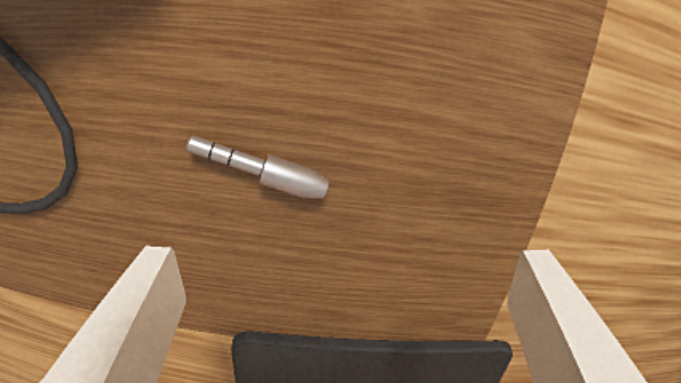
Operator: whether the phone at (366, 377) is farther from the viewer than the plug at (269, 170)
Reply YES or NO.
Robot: YES
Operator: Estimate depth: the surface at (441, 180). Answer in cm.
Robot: It's 17.8 centimetres away.
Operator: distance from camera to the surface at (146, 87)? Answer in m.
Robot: Looks like 0.158 metres.
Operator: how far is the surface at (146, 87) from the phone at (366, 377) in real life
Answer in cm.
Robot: About 17.7 centimetres.
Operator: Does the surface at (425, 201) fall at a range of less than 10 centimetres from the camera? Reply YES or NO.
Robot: NO
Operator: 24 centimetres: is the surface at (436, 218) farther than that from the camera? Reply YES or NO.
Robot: NO
